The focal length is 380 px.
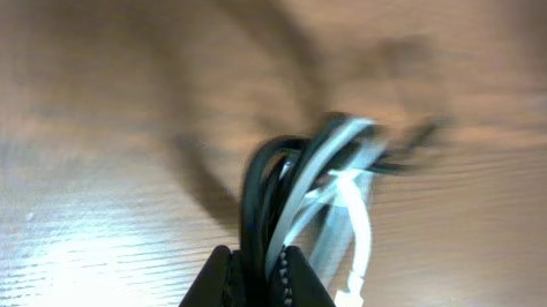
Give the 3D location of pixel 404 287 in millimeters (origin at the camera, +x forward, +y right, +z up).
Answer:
(272, 92, -94)

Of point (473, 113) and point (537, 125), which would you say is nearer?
point (473, 113)

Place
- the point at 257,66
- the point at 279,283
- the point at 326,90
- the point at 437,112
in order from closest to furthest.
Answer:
1. the point at 279,283
2. the point at 257,66
3. the point at 326,90
4. the point at 437,112

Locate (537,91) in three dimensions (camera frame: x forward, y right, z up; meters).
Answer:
(0.313, 0.217, 0.051)

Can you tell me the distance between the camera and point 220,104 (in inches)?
7.54

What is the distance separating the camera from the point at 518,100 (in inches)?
11.91

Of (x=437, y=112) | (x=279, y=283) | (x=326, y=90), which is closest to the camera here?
(x=279, y=283)

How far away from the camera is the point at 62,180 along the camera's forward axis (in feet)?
0.536

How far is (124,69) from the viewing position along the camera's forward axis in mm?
168

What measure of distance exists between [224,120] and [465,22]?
0.627ft

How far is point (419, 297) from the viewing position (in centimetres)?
28.0

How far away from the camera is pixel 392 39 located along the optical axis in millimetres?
237

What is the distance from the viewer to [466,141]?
0.281 m

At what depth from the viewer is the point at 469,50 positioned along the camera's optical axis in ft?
0.885

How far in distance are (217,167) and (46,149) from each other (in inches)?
3.12

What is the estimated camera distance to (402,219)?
0.262 meters

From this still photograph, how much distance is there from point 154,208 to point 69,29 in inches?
3.55

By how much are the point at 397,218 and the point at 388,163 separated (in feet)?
0.132

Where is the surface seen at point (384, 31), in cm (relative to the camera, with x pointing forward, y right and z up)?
(23.3, 6.9, 7.6)

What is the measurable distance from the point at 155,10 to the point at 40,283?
0.441 ft

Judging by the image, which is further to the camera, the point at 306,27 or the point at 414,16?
the point at 414,16

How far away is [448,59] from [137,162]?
0.216 m

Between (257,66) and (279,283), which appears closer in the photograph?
(279,283)
